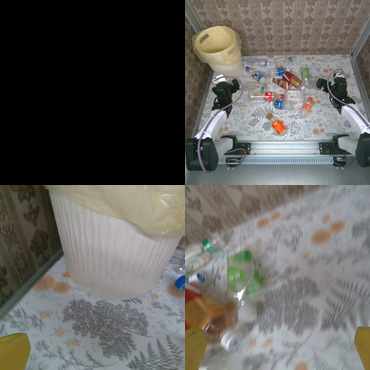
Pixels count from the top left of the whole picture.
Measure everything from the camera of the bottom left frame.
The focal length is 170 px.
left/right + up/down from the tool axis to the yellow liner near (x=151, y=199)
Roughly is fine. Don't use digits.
right four centimetres and up seven centimetres

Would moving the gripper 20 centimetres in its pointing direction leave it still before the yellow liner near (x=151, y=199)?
no

